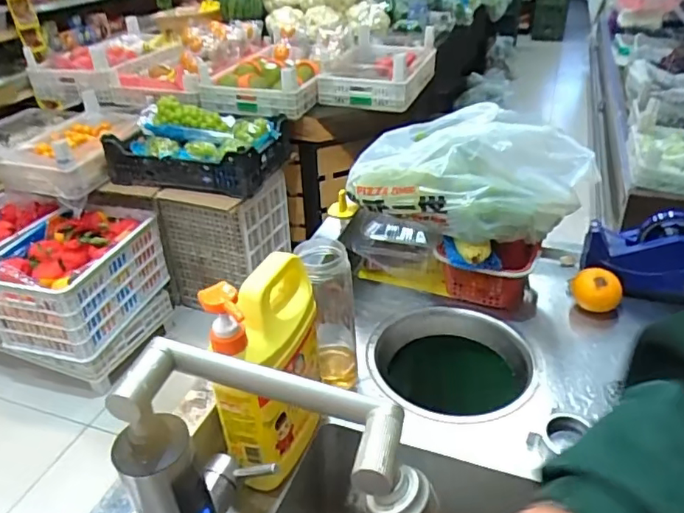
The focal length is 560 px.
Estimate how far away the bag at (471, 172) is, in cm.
82.8
